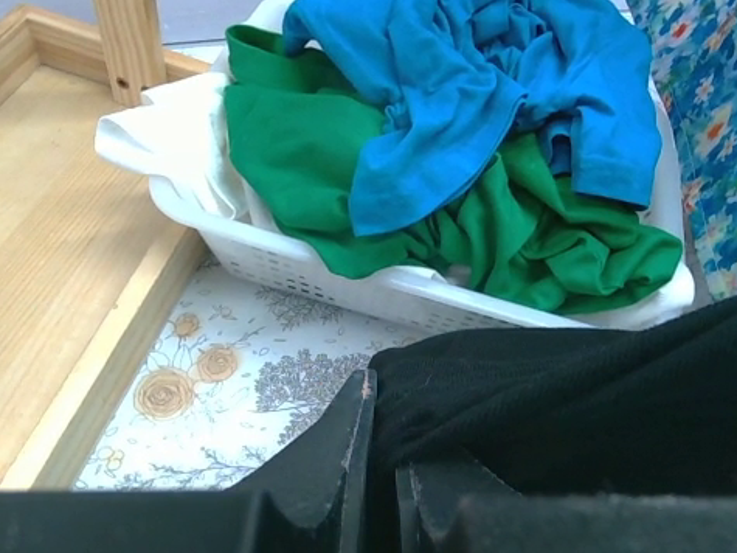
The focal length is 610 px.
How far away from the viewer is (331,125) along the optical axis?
35.9cm

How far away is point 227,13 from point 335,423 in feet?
2.075

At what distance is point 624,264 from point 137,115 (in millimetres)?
316

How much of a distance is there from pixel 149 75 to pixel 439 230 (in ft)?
1.022

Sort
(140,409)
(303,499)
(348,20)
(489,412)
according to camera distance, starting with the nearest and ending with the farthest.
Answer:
1. (303,499)
2. (489,412)
3. (348,20)
4. (140,409)

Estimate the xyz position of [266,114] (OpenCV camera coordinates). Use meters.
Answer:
(-0.063, -0.099, 0.383)

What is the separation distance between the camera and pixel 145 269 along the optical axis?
0.406 metres

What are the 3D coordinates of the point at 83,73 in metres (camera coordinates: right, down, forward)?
(-0.257, -0.182, 0.564)

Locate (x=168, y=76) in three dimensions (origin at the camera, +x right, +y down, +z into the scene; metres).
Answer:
(-0.171, -0.170, 0.535)

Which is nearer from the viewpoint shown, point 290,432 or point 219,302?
point 290,432

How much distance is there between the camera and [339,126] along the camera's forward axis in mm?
356

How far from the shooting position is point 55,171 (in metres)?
0.503

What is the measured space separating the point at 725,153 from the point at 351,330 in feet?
0.958

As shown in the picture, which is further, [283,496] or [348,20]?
[348,20]

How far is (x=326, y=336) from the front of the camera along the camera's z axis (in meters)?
0.456

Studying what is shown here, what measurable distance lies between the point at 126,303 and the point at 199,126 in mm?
123

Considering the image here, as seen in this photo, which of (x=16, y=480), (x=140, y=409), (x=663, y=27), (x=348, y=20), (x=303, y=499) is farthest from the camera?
(x=663, y=27)

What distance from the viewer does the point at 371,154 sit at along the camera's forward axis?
33.0cm

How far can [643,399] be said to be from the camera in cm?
10.1

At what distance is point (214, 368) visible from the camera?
42.8 cm

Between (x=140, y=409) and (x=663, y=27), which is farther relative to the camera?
(x=663, y=27)

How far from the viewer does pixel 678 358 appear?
96 millimetres

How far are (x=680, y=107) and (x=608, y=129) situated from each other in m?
0.182
